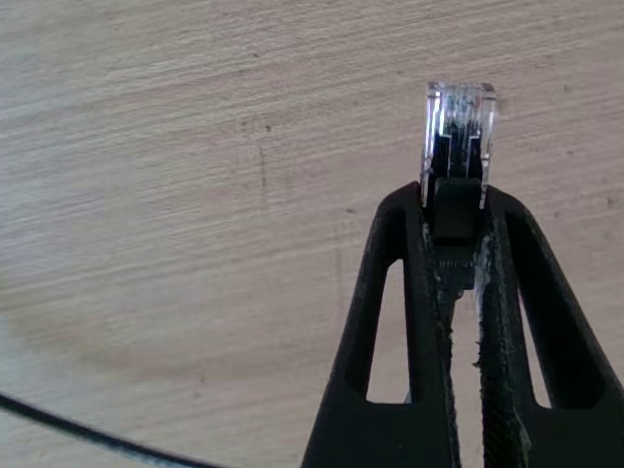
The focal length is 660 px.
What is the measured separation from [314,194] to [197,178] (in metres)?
0.046

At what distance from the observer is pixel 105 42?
246mm

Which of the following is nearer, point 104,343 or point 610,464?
point 610,464

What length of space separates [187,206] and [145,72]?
0.053 meters

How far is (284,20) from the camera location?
0.243 meters

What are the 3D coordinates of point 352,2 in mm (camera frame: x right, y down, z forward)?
(15, -85, 241)

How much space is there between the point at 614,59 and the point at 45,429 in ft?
0.941

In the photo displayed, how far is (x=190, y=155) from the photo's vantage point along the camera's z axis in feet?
0.852

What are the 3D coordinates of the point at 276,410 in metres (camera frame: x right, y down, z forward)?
(-0.015, 0.080, 0.302)

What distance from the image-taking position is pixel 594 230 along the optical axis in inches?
10.57

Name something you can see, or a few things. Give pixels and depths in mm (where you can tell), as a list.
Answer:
- ethernet cable (457, 132)
- desk (153, 66): 248 mm

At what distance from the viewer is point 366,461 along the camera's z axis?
7.5 centimetres

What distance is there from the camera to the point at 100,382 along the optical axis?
0.968 feet

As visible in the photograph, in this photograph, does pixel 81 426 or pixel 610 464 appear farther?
pixel 81 426

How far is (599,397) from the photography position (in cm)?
8.0

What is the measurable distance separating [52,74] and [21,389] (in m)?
0.136

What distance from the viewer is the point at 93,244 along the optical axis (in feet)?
0.894
